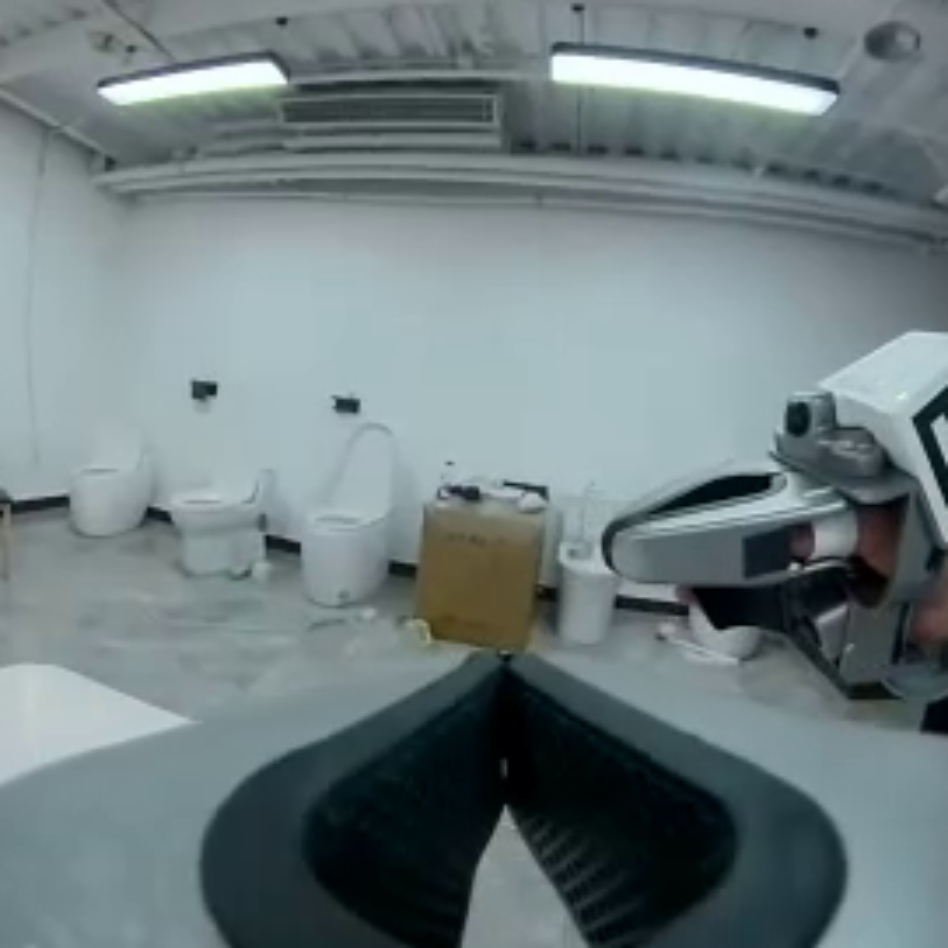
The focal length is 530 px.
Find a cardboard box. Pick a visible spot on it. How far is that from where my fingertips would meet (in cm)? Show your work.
Where the fingertips would meet: at (527, 650), depth ~ 11.0 cm
Cardboard box: at (477, 554), depth ~ 246.4 cm
Forward = object depth - fingertip depth = 246.4 - 11.0 = 235.4 cm
Right of the fingertips ~ -7.3 cm
Down from the fingertips ~ 64.8 cm
Distance = sqrt(forward**2 + right**2 + down**2) = sqrt(235.4**2 + (-7.3)**2 + 64.8**2) = 244.3 cm
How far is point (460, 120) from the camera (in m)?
2.640
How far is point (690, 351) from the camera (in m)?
3.166
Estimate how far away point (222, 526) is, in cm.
286.1
